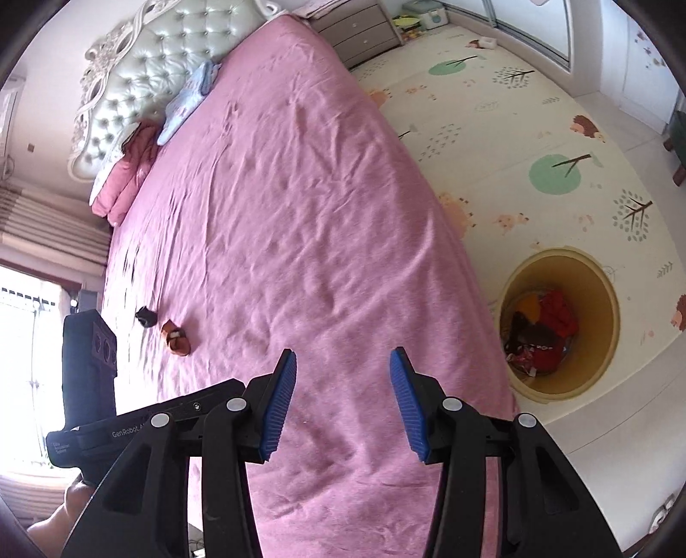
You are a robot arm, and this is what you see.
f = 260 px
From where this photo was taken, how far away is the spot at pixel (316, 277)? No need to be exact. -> Looks like 0.32 meters.
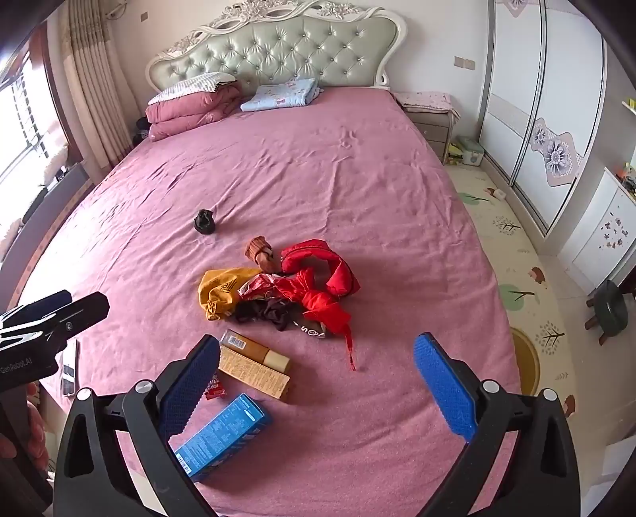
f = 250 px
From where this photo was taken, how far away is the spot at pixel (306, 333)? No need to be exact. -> Looks like 0.38 meters.
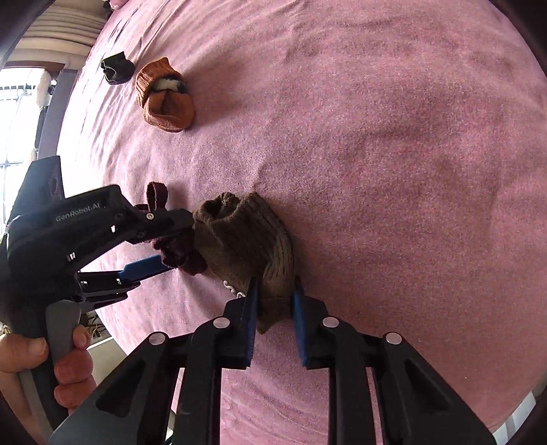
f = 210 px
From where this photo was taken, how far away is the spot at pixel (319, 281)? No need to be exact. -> Looks like 0.12 meters.
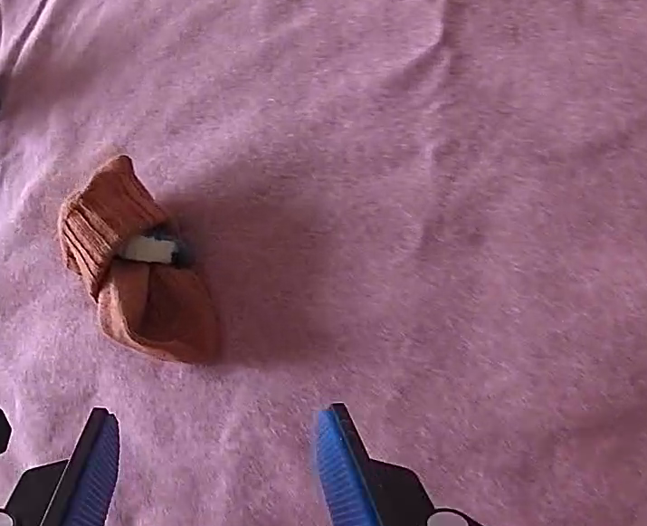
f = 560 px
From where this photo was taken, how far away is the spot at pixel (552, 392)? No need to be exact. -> Looks like 0.17 meters.
